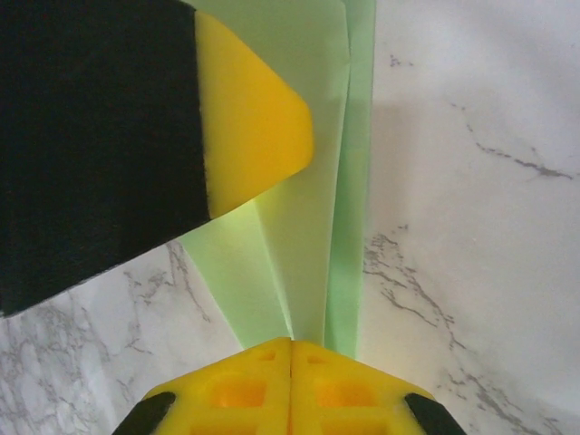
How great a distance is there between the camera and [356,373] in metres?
0.071

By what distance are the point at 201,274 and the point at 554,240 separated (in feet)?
0.339

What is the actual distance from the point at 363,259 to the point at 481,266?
0.091 feet

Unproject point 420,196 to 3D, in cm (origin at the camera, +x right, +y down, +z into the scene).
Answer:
(3.2, -0.6, 8.7)

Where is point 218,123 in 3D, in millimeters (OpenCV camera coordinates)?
(-13, -17, 63)

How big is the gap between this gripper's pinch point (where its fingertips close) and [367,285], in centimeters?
2.8

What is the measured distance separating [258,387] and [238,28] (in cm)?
10.3

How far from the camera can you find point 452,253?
0.271 feet

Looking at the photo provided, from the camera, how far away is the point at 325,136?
95 millimetres

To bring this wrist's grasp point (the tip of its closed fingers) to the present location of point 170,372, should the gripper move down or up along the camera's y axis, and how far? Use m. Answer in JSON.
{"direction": "down", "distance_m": 0.023}

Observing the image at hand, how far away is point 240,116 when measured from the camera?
6.6cm

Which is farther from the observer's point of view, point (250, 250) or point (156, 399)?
point (250, 250)

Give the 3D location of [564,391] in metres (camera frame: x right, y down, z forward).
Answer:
(0.056, 0.035, 0.072)

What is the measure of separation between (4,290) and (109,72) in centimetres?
3.7

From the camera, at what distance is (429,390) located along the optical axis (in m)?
0.086

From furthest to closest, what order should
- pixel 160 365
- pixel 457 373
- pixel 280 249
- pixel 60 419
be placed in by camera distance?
pixel 60 419, pixel 160 365, pixel 280 249, pixel 457 373

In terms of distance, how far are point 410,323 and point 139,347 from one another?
4.51 inches

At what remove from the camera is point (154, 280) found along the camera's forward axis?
142 mm

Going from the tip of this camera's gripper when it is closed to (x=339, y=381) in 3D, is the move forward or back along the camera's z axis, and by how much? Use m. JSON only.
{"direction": "back", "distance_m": 0.023}

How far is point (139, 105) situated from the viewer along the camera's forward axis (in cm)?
5.7

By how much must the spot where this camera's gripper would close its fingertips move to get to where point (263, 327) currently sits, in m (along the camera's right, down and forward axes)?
(-0.009, -0.002, 0.019)

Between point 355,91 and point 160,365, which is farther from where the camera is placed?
point 160,365

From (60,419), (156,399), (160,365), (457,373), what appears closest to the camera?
(156,399)

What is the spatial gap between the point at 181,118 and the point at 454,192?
62 mm

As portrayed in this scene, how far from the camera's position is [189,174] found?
2.43 inches

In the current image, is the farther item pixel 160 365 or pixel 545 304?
pixel 160 365

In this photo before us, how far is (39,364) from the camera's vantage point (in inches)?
7.82
